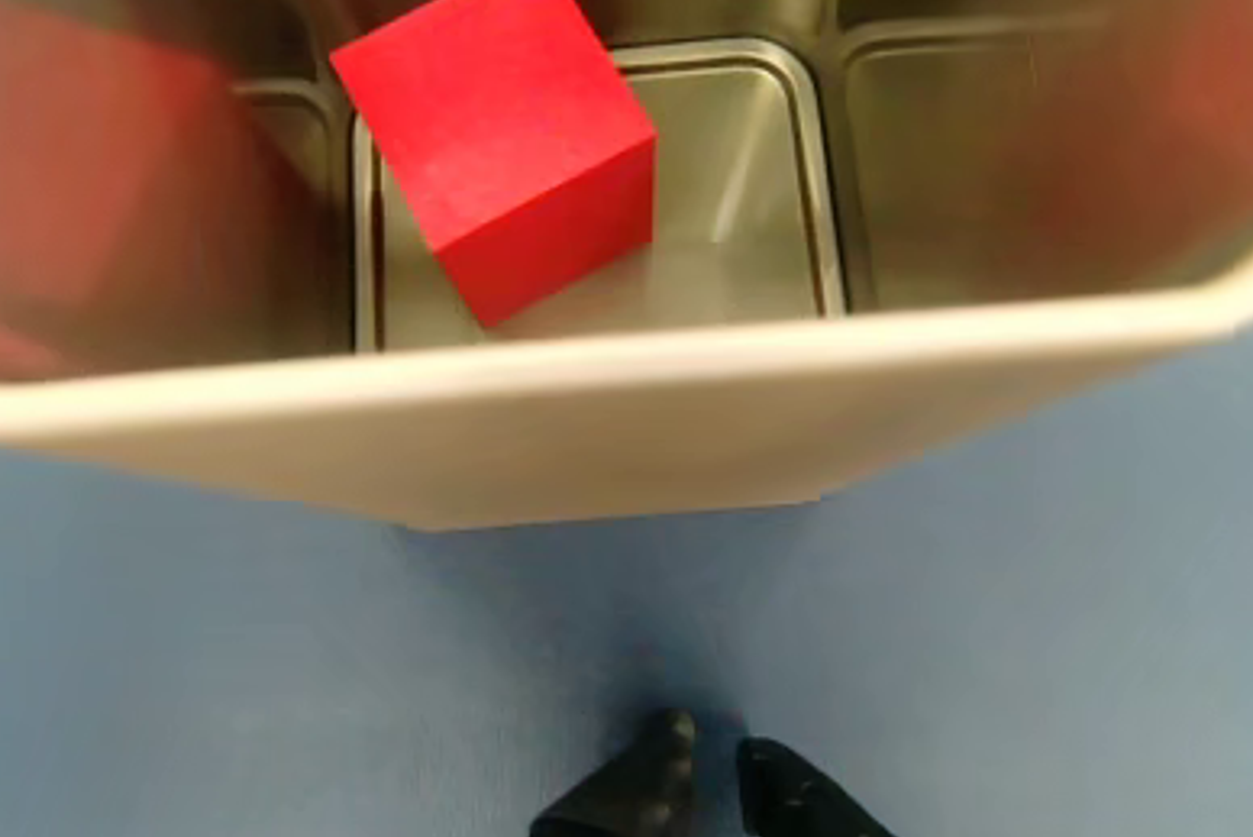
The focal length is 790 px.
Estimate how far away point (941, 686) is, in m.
0.135
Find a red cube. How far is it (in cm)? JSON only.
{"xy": [518, 140], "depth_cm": 11.0}
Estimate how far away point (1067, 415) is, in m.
0.139
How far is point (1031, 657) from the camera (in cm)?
13.5
